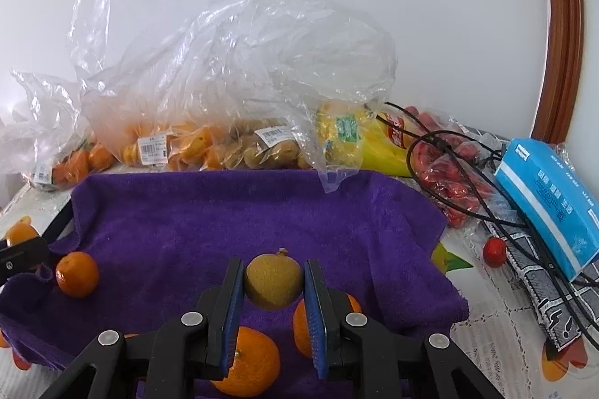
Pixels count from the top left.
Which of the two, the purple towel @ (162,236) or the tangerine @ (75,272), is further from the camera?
The farther one is the purple towel.
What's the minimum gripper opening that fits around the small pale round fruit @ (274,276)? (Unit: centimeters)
About 2.4 centimeters across.
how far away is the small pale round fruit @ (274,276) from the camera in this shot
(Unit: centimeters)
About 10.5 centimeters from the camera.
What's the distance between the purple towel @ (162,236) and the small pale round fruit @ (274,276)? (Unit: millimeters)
My estimate is 170 millimeters.
